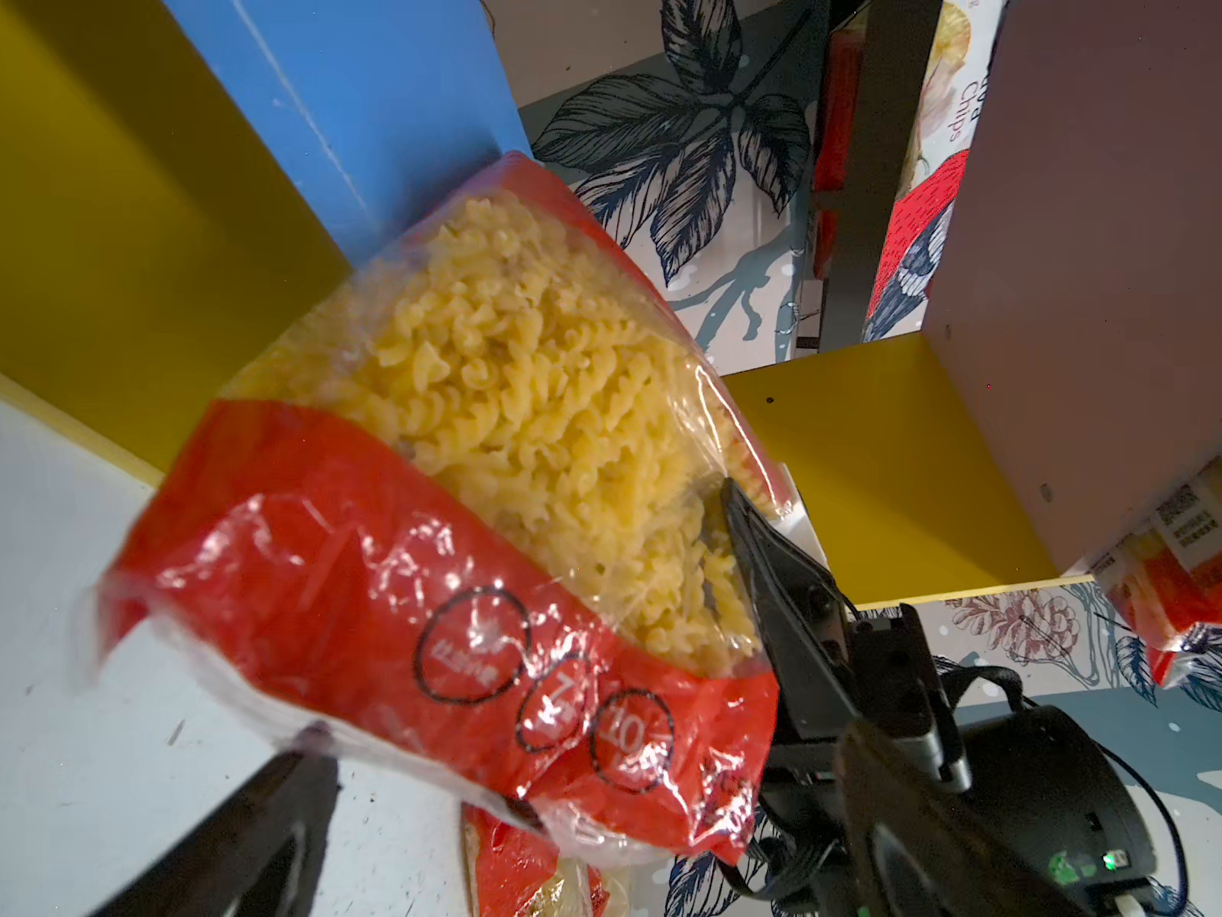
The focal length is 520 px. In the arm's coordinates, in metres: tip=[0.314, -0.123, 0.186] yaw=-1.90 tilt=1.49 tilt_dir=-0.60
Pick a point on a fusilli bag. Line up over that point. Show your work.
Fusilli bag: at (427, 545)
Going straight down, the gripper lands at: (546, 749)
Offset right in the image ≈ -0.035 m
Offset up in the image ≈ 0.021 m
Image right, in the arm's axes = (cos(yaw), sin(yaw)) = (cos(-1.90), sin(-1.90)) = (-0.323, -0.946)
Image up, in the arm's axes = (-sin(yaw), cos(yaw)) = (0.946, -0.323)
Move = offset right · image right + offset up · image up = -0.035 · (-0.323, -0.946) + 0.021 · (0.946, -0.323) = (0.031, 0.026) m
Target = tip + move = (0.314, -0.123) + (0.031, 0.026) = (0.345, -0.097) m
Distance to move = √(0.031² + 0.026²) = 0.040 m
Lined up already (within 0.02 m)? 0.040 ≥ 0.02, so no
